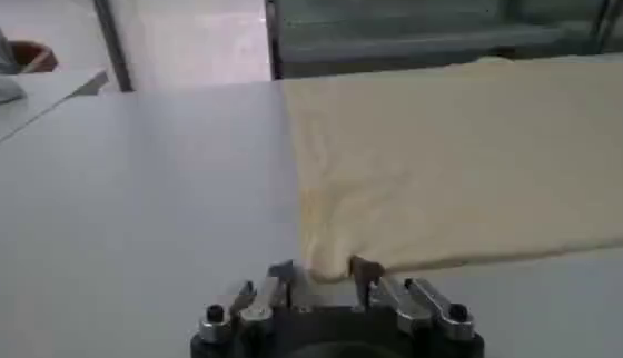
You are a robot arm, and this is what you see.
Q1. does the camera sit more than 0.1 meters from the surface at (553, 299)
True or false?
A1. True

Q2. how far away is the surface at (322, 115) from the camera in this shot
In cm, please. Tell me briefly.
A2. The surface at (322, 115) lies at roughly 45.5 centimeters from the camera.

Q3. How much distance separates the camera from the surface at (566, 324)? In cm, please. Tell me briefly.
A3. The surface at (566, 324) has a depth from the camera of 19.0 centimeters.

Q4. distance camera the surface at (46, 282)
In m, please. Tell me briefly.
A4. The surface at (46, 282) lies at roughly 0.234 meters from the camera.

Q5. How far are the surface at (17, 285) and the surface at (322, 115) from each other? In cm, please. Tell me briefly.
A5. Going straight from the surface at (17, 285) to the surface at (322, 115) covers 33.7 centimeters.

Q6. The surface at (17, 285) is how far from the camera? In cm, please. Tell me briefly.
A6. The depth of the surface at (17, 285) is 23.3 centimeters.

